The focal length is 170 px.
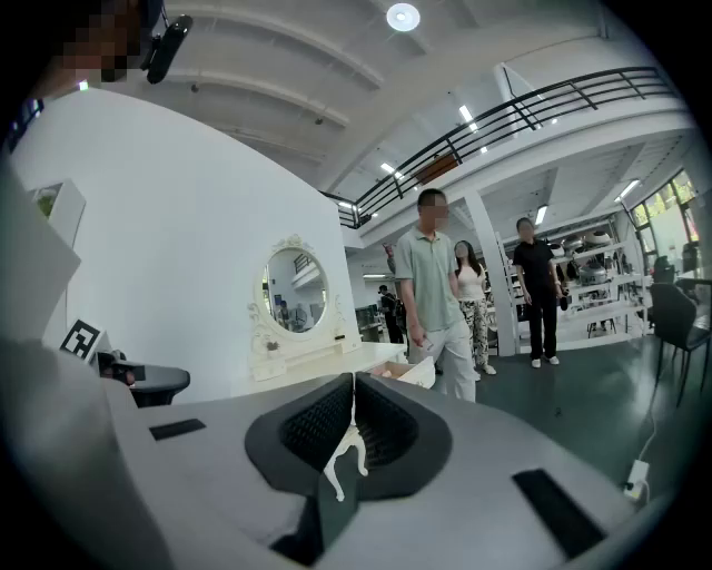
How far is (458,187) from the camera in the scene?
2154 mm

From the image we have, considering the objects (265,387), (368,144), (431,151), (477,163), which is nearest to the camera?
(265,387)

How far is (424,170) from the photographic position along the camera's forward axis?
8.840 feet

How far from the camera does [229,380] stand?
648 mm

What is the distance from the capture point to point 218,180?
760 millimetres

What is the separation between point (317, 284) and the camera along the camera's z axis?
3.870ft

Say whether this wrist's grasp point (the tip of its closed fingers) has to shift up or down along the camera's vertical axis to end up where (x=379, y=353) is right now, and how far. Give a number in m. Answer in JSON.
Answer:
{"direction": "down", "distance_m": 0.341}

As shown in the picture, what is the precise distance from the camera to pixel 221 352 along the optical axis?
26.04 inches

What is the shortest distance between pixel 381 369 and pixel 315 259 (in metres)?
0.845

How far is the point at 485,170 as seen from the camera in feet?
5.937

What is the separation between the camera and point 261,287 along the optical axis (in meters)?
0.886

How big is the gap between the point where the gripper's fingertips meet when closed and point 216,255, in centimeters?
99.6

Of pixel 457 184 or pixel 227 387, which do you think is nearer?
pixel 227 387

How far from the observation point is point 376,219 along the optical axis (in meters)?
3.378

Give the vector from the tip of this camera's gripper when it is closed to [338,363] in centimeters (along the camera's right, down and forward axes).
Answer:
(-10.0, 36.9, 76.5)

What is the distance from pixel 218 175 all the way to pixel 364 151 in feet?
13.053

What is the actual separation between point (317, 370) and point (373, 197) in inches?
149.57

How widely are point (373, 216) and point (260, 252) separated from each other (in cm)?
310.6

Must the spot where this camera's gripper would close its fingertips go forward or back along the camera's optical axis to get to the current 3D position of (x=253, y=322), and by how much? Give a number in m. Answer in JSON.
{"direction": "forward", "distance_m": 0.707}

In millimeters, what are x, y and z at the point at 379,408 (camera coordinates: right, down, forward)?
(12, 66, 79)

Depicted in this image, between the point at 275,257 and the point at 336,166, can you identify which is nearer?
the point at 275,257

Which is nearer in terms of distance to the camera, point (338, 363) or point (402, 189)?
point (338, 363)

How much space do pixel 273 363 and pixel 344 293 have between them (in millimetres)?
721

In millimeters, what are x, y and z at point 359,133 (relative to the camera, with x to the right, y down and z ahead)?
(44, -3977, 3408)

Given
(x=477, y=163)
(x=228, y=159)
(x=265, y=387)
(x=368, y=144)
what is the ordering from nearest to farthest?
1. (x=265, y=387)
2. (x=228, y=159)
3. (x=477, y=163)
4. (x=368, y=144)

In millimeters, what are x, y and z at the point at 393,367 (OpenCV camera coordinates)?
(203, 467, 899)

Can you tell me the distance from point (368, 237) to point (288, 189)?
2.653 meters
